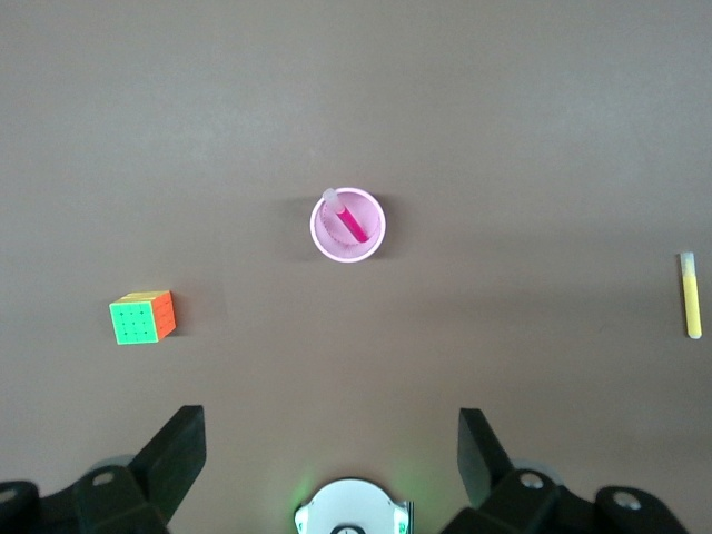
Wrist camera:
1. Along the gripper's axis, how far is the pink cup seen at 332,247 ahead of the jaws? Tell me briefly.
Something like 15.9 inches.
2. Quick sanity check: is the pink marker seen at 329,195 closer than 9 inches to the end effector tips? Answer yes or no.
No.
3. Where is the pink cup seen at 332,247 vertically relative to where my hand is pointing, in the wrist camera image? Tell me briefly.
Offset is 2.3 inches up.
